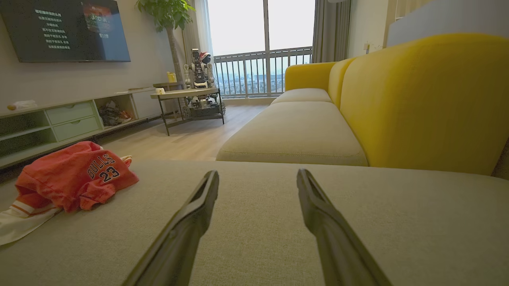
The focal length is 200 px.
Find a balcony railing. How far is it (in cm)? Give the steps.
Position in the image: (243, 74)
Opposite edges: (262, 52), (266, 96)
Apparent size = √((266 - 262)² + (96 - 52)²) = 44 px
True size ≈ 85.7 cm
Distance from the camera = focal length · true size / apparent size = 200 · 85.7 / 44 = 389.5 cm
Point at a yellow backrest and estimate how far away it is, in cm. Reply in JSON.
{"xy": [424, 108], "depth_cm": 50.6}
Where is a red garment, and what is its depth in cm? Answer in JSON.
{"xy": [73, 178], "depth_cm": 37.3}
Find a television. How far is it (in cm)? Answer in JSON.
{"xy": [62, 30], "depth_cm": 187.2}
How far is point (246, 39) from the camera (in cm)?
385.7
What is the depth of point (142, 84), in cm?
296.8
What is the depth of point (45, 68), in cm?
181.0
